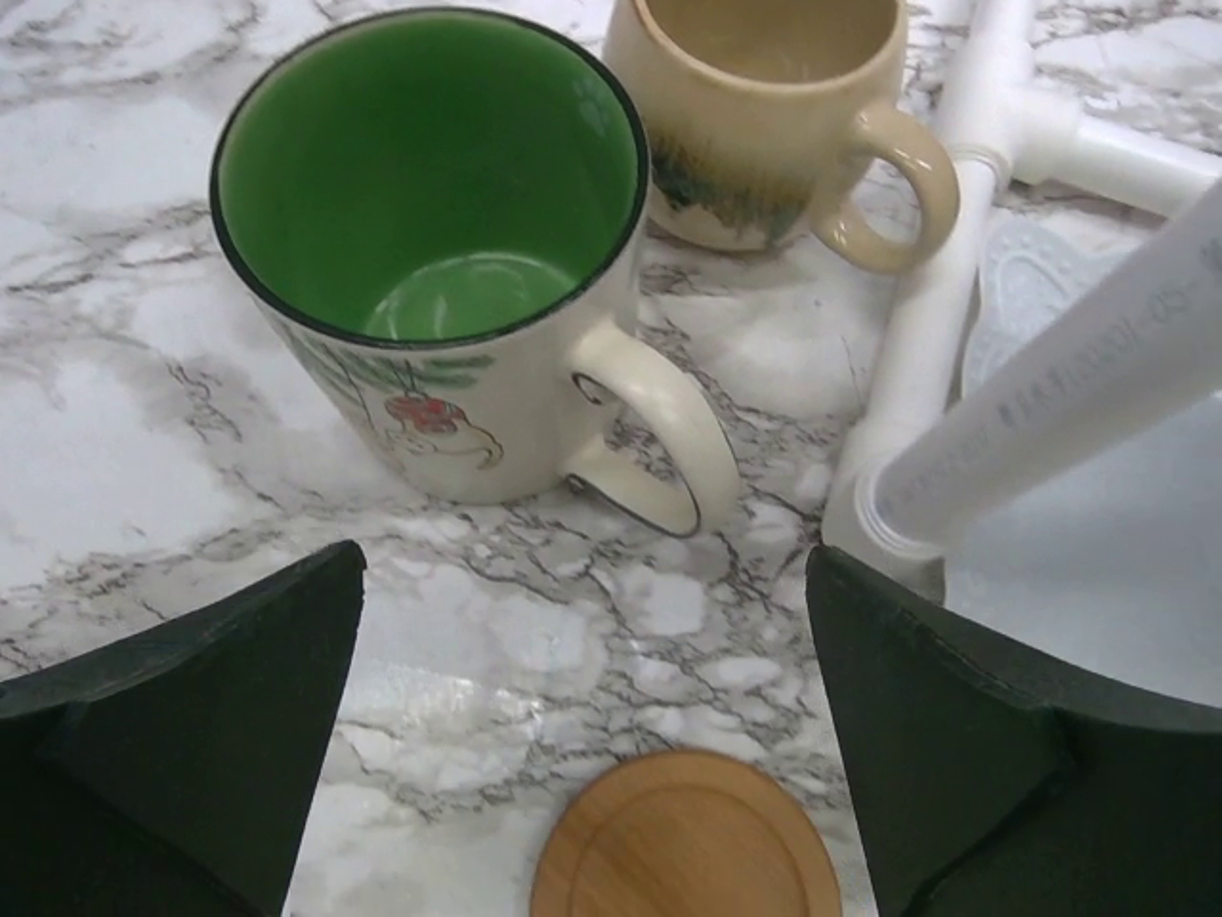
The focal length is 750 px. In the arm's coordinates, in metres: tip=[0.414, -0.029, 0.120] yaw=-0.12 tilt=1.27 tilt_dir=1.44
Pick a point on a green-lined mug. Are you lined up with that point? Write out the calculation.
Green-lined mug: pixel (430, 180)
Spot straight below the gripper: (583, 648)
Gap right in the image ≈ -0.052 m
Gap up in the image ≈ 0.137 m
Image right, in the arm's axes = (cos(yaw), sin(yaw)) = (cos(-0.12), sin(-0.12)) = (0.993, -0.120)
Image up, in the arm's axes = (-sin(yaw), cos(yaw)) = (0.120, 0.993)
Move = gap right × image right + gap up × image up = -0.052 × (0.993, -0.120) + 0.137 × (0.120, 0.993) = (-0.035, 0.142) m
Goal = tip + move = (0.414, -0.029) + (-0.035, 0.142) = (0.379, 0.113) m
Distance to move = √((-0.035)² + 0.142²) = 0.146 m
Lined up (within 0.02 m)? 0.146 ≥ 0.02, so no
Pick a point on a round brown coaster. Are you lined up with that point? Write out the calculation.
Round brown coaster: pixel (680, 831)
Spot straight below the gripper: (583, 648)
Gap right in the image ≈ 0.030 m
Gap up in the image ≈ -0.055 m
Image right, in the arm's axes = (cos(yaw), sin(yaw)) = (cos(-0.12), sin(-0.12)) = (0.993, -0.120)
Image up, in the arm's axes = (-sin(yaw), cos(yaw)) = (0.120, 0.993)
Move = gap right × image right + gap up × image up = 0.030 × (0.993, -0.120) + (-0.055) × (0.120, 0.993) = (0.023, -0.058) m
Goal = tip + move = (0.414, -0.029) + (0.023, -0.058) = (0.437, -0.087) m
Distance to move = √(0.023² + (-0.058)²) = 0.062 m
Lined up (within 0.02 m)? 0.062 ≥ 0.02, so no
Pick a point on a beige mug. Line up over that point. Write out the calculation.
Beige mug: pixel (766, 96)
Spot straight below the gripper: (583, 648)
Gap right in the image ≈ 0.050 m
Gap up in the image ≈ 0.141 m
Image right, in the arm's axes = (cos(yaw), sin(yaw)) = (cos(-0.12), sin(-0.12)) = (0.993, -0.120)
Image up, in the arm's axes = (-sin(yaw), cos(yaw)) = (0.120, 0.993)
Move = gap right × image right + gap up × image up = 0.050 × (0.993, -0.120) + 0.141 × (0.120, 0.993) = (0.067, 0.134) m
Goal = tip + move = (0.414, -0.029) + (0.067, 0.134) = (0.481, 0.105) m
Distance to move = √(0.067² + 0.134²) = 0.150 m
Lined up to begin with (within 0.02 m)? 0.150 ≥ 0.02, so no
